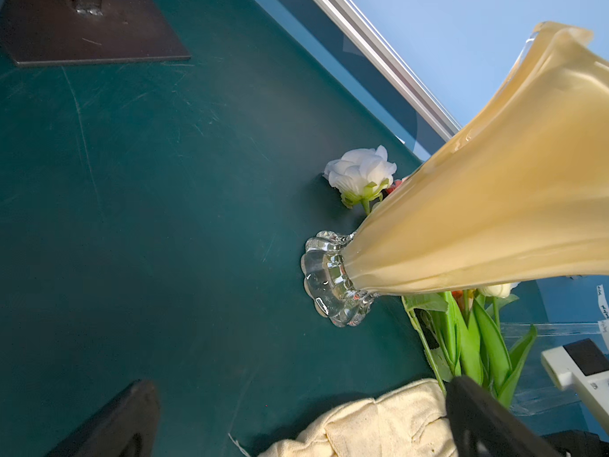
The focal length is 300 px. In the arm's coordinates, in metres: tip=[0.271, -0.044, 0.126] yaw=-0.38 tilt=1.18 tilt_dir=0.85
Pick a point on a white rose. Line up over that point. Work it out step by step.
White rose: pixel (361, 173)
Spot straight below the gripper: (181, 398)
Offset right in the image ≈ 0.125 m
Offset up in the image ≈ 0.186 m
Image right, in the arm's axes = (cos(yaw), sin(yaw)) = (cos(-0.38), sin(-0.38)) = (0.929, -0.371)
Image up, in the arm's axes = (-sin(yaw), cos(yaw)) = (0.371, 0.929)
Move = offset right × image right + offset up × image up = 0.125 × (0.929, -0.371) + 0.186 × (0.371, 0.929) = (0.185, 0.126) m
New position = tip + move = (0.271, -0.044) + (0.185, 0.126) = (0.456, 0.082) m
Distance to move = √(0.185² + 0.126²) = 0.224 m
Lined up before the move (within 0.02 m)? 0.224 ≥ 0.02, so no
